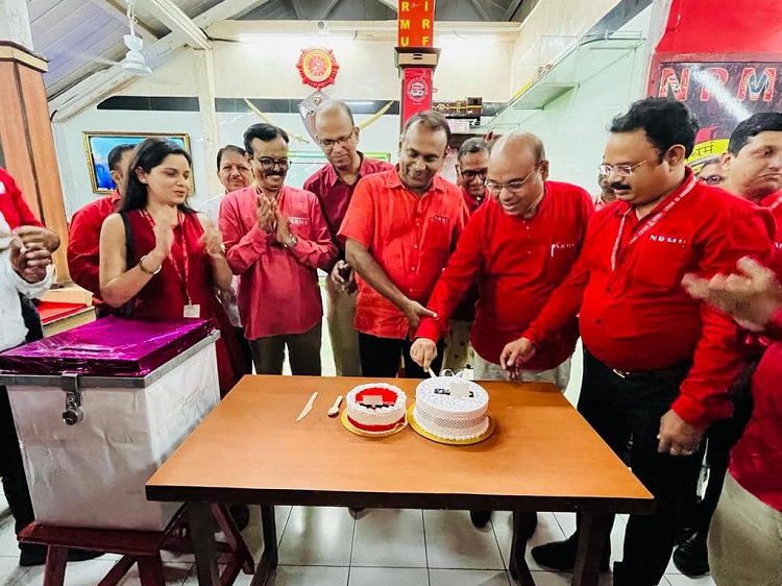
The cake on table @ (451, 408) width? -> 0.6 feet
Among the eyeglasses @ (510, 184) and the dark shoe @ (40, 555), which one is larger lengthwise? -> the dark shoe
Which one is closer up, the dark shoe @ (40, 555) or the cake on table @ (451, 408)? -> the cake on table
